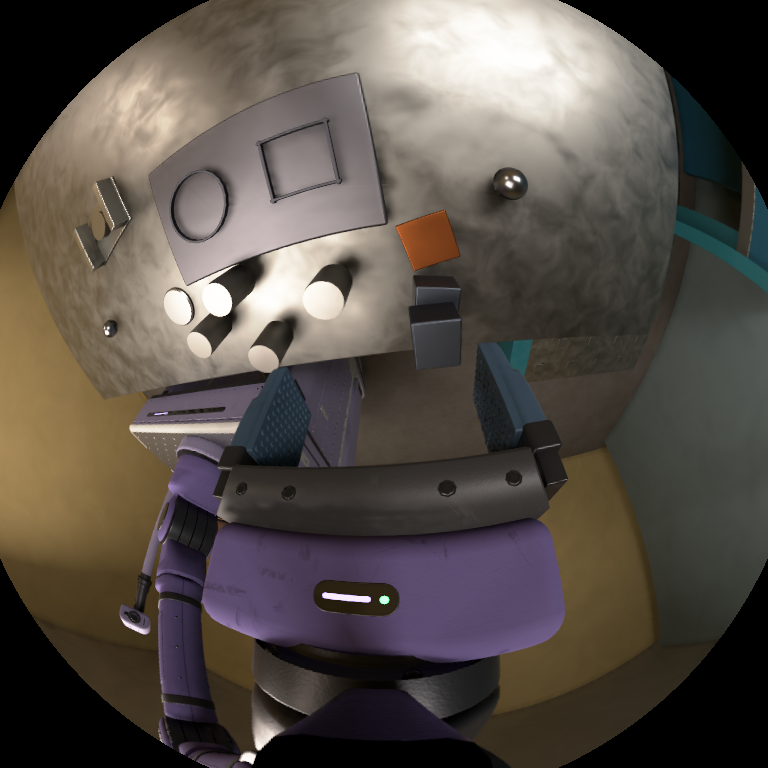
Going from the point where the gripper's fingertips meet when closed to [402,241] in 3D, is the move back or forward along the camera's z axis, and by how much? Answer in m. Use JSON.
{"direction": "forward", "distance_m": 0.167}

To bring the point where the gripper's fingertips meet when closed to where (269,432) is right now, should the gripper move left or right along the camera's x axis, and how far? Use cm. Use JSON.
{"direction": "left", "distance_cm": 5.0}

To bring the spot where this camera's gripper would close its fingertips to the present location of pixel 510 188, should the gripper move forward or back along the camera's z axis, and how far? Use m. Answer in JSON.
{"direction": "forward", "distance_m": 0.077}

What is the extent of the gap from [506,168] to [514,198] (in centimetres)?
4.0

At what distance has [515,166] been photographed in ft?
0.698

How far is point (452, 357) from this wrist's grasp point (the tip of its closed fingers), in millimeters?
199

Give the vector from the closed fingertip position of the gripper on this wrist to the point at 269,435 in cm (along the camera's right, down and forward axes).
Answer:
(-4.9, 2.3, -3.2)

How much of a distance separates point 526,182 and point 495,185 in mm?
40

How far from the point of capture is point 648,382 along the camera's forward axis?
4.727ft

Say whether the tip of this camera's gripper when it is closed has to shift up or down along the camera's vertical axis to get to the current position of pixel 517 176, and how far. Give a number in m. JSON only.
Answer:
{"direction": "up", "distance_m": 0.239}

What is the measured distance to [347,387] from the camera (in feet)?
3.901

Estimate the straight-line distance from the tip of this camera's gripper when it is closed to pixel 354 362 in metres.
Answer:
1.158

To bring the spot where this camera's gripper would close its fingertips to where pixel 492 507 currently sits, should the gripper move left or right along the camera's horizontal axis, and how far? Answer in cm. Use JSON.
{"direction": "right", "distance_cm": 2.6}

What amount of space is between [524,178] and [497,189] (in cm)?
3.9

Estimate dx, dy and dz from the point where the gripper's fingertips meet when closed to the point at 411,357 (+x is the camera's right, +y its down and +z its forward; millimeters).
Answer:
(161, -155, 1351)

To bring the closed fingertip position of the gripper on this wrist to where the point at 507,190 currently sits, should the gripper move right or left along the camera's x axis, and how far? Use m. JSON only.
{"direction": "right", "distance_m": 0.145}

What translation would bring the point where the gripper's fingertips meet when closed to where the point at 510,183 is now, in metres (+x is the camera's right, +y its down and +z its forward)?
(0.146, -0.231, 0.072)

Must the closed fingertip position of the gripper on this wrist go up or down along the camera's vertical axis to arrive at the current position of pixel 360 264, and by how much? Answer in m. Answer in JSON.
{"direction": "up", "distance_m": 0.165}

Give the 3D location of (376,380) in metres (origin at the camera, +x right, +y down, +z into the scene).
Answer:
(-0.048, -0.022, 1.611)

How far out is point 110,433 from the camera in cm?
133.2
